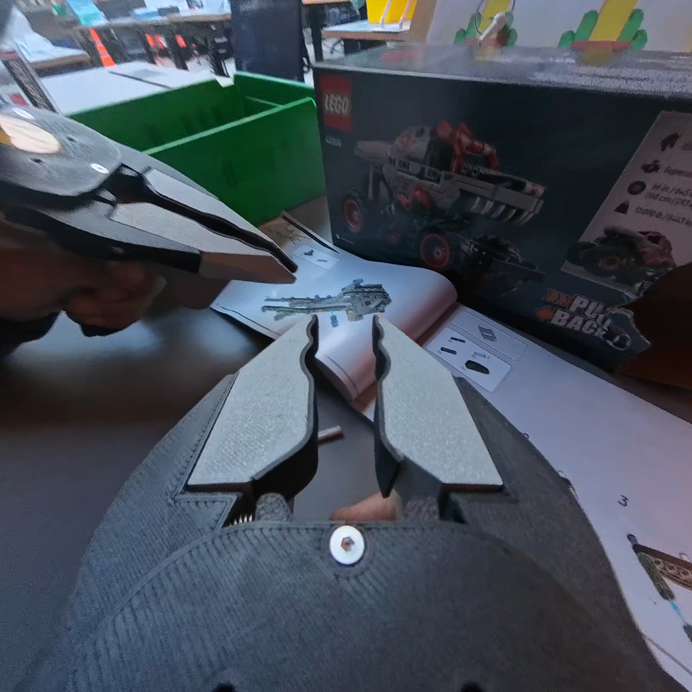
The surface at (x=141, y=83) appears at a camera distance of ninety-eight centimetres.
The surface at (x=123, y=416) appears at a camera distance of twenty centimetres.
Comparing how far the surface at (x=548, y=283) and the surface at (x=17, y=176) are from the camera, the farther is the surface at (x=548, y=283).
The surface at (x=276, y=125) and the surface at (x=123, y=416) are twenty-nine centimetres apart.
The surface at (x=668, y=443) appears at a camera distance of seventeen centimetres.
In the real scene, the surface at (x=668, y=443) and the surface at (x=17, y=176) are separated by thirty-five centimetres, point to point.
